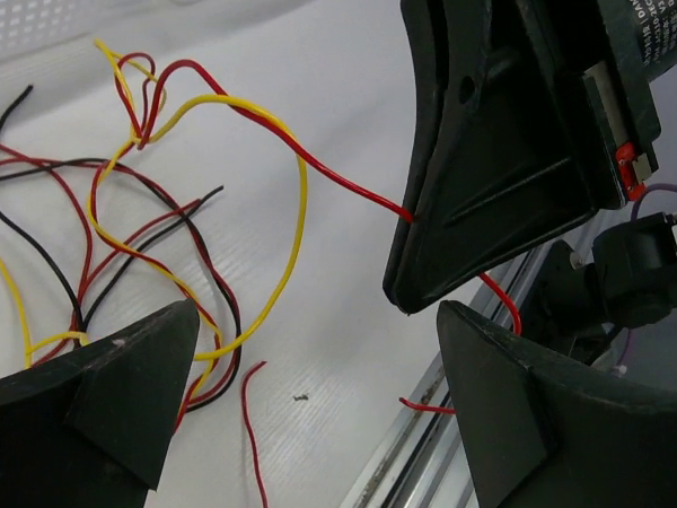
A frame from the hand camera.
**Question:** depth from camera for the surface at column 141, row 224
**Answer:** 32.1 cm

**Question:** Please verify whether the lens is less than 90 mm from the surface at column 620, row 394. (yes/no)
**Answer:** yes

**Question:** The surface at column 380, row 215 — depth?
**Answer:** 43.7 cm

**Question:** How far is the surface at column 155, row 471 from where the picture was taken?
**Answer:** 11.3 cm

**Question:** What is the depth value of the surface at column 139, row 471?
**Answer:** 10.4 cm

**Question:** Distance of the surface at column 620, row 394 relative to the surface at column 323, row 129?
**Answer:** 41.2 cm

